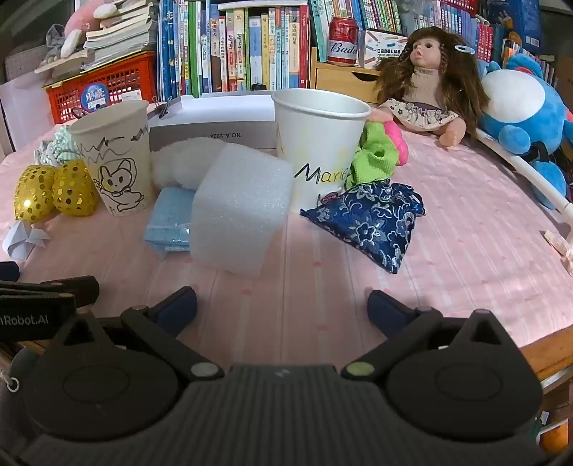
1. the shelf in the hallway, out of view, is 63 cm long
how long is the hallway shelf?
the hallway shelf is 63 cm long.
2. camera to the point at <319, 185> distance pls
19.6 cm
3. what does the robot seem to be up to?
it looks like it may be about to pick something from the clutter on the table, though the exact task isn't clear.
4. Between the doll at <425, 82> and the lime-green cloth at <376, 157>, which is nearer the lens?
the lime-green cloth
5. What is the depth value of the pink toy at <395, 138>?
23.2 cm
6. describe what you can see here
a black gripper reaches over a pale pinkish table with a cluster of paper cups, pale rounded objects, crumpled fabric and other small items. behind them are a long row of books, a red can, a doll with long brown hair and a blue plush toy.
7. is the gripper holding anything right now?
no, it doesn't look like the gripper is holding anything.
